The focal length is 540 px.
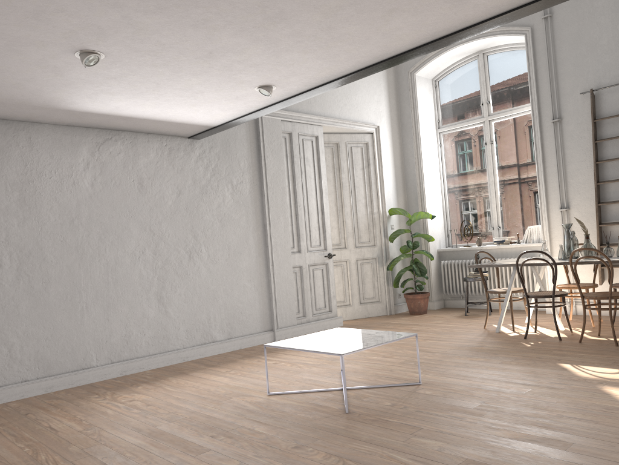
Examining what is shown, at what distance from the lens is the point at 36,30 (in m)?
3.04

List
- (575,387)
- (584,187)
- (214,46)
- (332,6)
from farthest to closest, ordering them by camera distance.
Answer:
1. (584,187)
2. (575,387)
3. (214,46)
4. (332,6)

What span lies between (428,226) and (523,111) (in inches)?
85.2

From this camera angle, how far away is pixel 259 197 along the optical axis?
6672 millimetres

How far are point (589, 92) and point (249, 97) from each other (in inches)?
176

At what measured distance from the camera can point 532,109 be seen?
7.18 metres

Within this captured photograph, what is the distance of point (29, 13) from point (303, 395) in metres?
3.05

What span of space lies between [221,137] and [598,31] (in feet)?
15.7

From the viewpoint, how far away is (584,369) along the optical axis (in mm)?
4216

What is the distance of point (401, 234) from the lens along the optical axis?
8.19 metres

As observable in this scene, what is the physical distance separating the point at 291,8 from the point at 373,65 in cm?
120

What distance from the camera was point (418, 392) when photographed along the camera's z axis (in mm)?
3925

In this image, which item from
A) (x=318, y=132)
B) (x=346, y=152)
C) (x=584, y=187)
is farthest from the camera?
(x=346, y=152)

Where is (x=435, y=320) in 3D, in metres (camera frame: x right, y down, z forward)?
(1.72, 1.14, 7.31)

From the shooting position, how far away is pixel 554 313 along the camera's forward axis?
17.8 feet

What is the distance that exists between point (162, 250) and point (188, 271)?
0.38m

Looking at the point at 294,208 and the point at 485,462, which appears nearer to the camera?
the point at 485,462

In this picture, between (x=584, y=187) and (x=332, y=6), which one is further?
(x=584, y=187)

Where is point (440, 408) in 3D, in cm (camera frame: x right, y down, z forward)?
(86, 112, 352)

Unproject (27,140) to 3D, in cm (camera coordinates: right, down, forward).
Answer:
(-257, -88, 489)

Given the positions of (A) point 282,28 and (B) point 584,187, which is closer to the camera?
(A) point 282,28

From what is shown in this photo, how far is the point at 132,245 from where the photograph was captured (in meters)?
5.50

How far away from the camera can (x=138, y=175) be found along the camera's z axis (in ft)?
18.3
